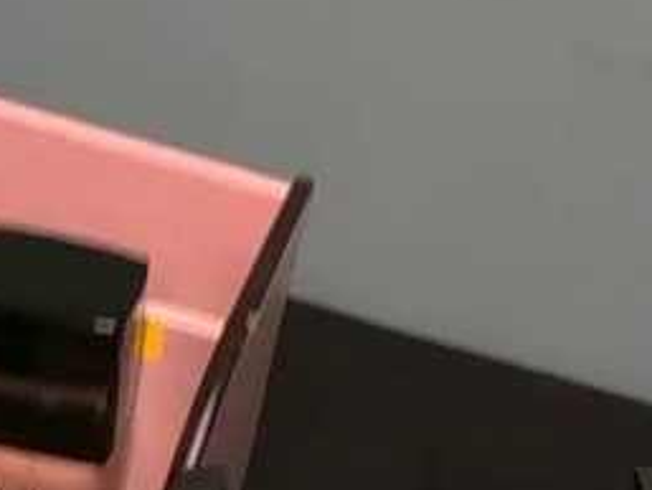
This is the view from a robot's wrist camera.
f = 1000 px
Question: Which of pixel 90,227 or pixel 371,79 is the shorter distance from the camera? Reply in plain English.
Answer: It looks like pixel 90,227 is nearer.

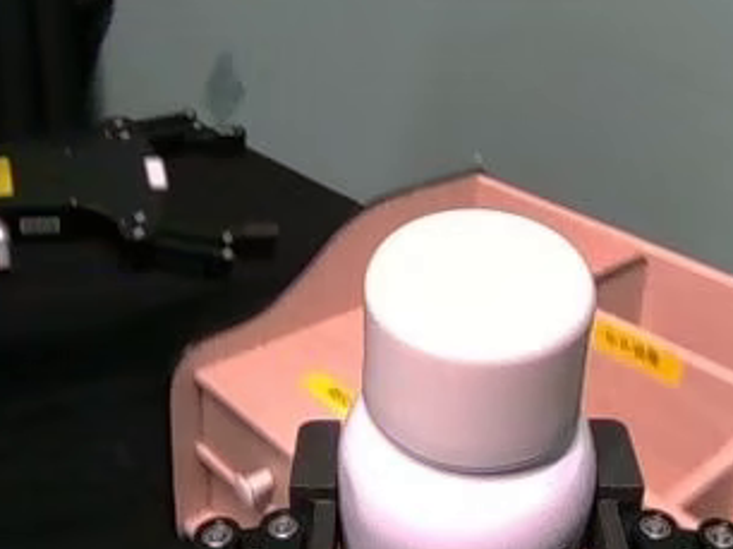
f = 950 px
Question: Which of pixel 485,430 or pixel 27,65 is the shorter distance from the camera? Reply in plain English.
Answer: It looks like pixel 485,430 is nearer.

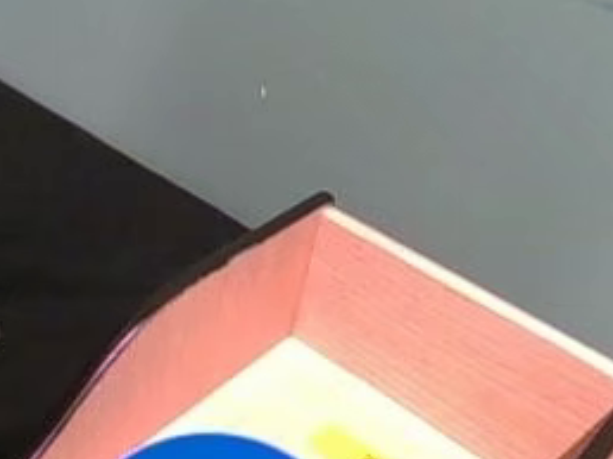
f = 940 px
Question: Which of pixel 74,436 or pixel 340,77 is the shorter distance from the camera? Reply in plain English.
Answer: It looks like pixel 74,436 is nearer.

